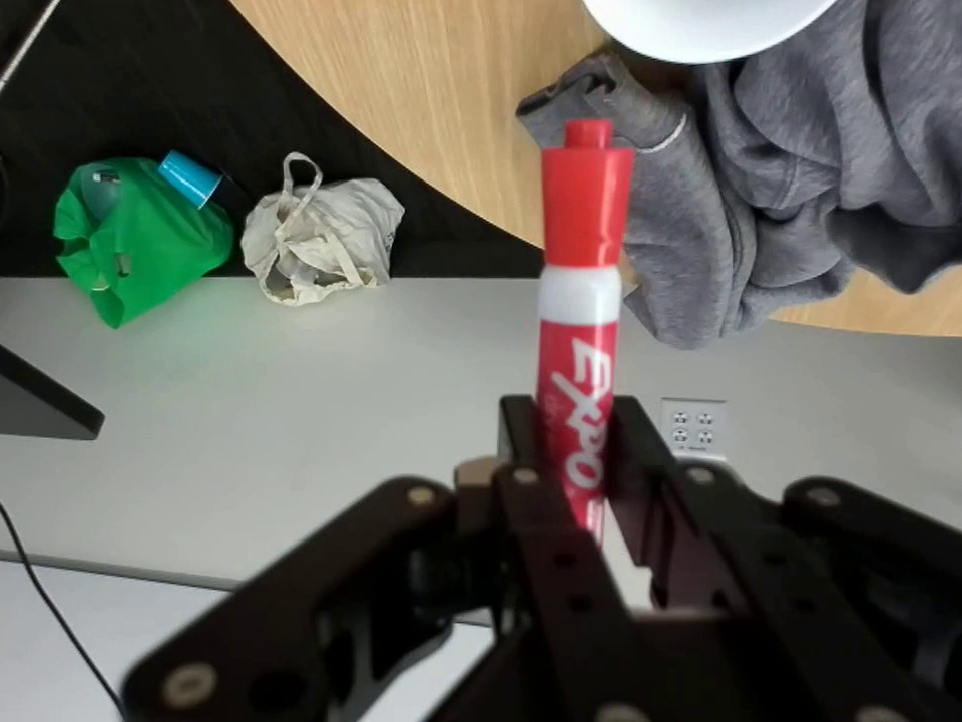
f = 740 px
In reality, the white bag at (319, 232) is 32.2 cm wide.
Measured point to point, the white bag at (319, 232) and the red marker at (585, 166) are 145.5 cm apart.
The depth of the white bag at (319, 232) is 154.7 cm.
